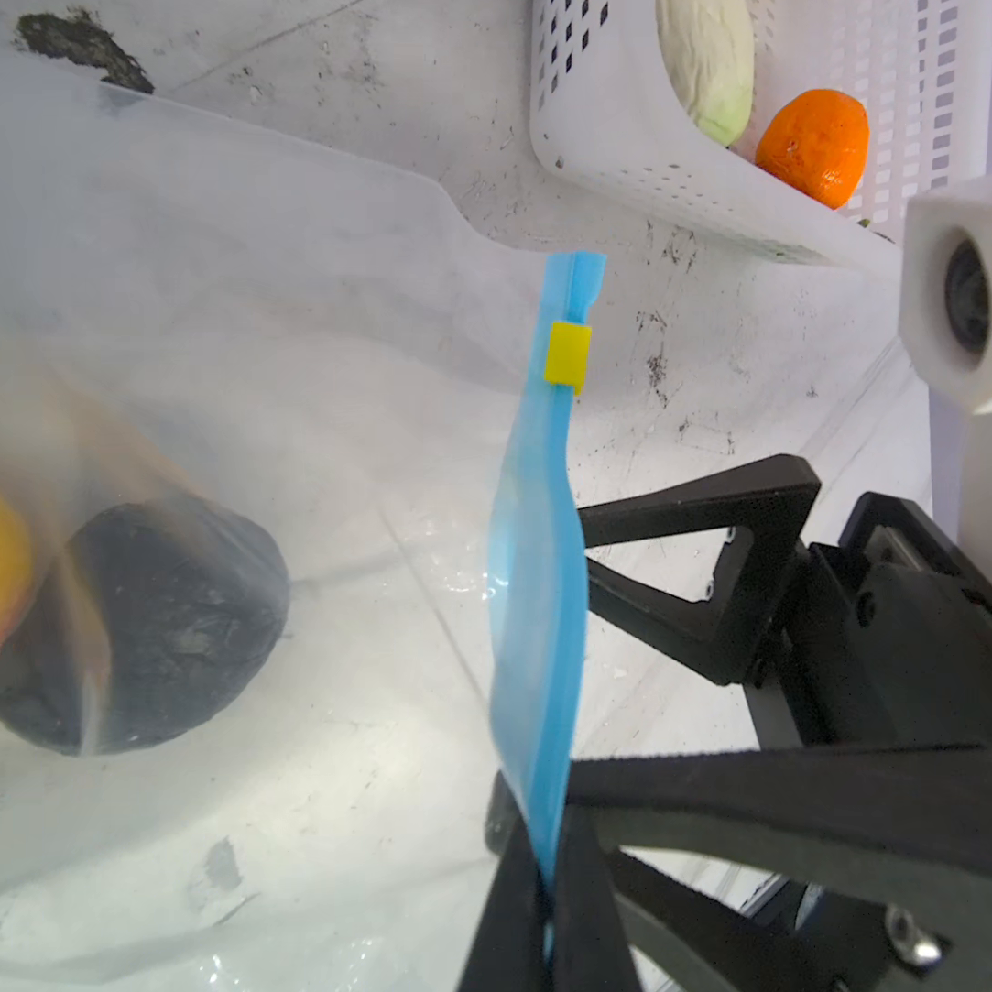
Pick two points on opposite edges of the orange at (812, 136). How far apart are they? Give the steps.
Real span ≈ 5.4 cm
Opposite edges: (775, 116), (864, 165)
Apparent span = √((864 − 775)² + (165 − 116)²) = 102 px
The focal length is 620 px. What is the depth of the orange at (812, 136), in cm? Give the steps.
Distance = focal length × real span ÷ apparent span = 620 × 5.4 ÷ 102 = 32.8 cm
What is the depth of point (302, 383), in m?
0.223
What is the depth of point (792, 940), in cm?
11.3
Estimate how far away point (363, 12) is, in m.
0.231
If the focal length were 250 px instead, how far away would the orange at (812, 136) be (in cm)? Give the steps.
Distance = focal length × real span ÷ apparent span = 250 × 5.4 ÷ 102 = 13.2 cm
